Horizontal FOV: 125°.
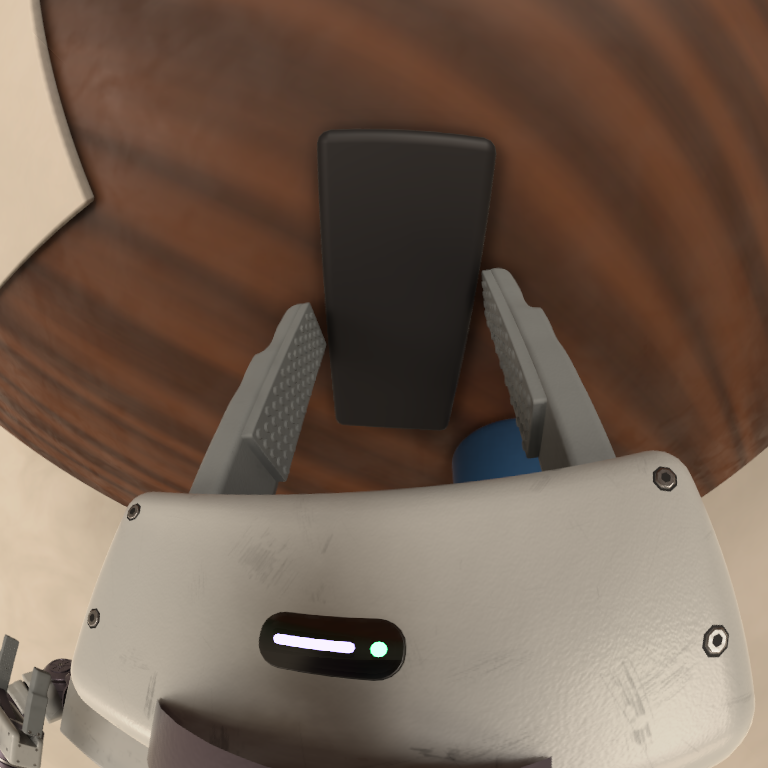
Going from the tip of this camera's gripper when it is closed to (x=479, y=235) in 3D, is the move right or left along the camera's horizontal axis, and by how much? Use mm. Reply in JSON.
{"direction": "right", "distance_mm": 27}

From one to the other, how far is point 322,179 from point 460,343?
8.4cm

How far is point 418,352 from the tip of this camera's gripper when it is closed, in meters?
0.023

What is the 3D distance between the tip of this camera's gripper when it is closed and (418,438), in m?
0.089

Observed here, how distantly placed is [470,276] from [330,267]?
52 millimetres

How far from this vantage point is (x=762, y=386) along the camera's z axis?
15.4cm

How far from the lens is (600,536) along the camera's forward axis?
0.117ft

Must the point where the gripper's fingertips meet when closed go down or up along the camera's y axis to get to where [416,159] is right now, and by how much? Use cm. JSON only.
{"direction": "up", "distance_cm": 3.7}

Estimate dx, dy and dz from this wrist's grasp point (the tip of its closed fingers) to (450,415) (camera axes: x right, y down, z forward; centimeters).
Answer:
(3.0, 5.1, 4.4)

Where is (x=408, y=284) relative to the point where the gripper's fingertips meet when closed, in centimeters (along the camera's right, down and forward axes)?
(0.3, -0.3, -1.5)

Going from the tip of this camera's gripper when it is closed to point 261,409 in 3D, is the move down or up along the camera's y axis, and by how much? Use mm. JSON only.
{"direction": "down", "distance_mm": 41}

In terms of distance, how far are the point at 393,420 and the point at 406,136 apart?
12.9cm

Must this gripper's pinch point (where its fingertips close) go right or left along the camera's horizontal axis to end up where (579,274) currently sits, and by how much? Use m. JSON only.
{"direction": "right", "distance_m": 0.076}

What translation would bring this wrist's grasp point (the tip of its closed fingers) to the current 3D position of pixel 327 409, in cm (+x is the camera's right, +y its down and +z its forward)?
(-3.7, 4.8, 4.7)

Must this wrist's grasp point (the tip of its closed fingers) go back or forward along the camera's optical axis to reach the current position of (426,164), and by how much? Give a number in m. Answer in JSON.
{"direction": "back", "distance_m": 0.045}

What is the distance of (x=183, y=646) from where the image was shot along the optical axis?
35 millimetres

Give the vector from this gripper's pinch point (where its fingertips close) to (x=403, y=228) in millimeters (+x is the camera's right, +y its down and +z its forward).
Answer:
(1, -19, -29)

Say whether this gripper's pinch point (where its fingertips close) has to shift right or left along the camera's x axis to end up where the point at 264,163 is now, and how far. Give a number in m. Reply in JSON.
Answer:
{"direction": "left", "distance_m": 0.050}

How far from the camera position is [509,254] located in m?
0.125

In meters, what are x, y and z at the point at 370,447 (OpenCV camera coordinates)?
(-0.008, 0.038, 0.209)
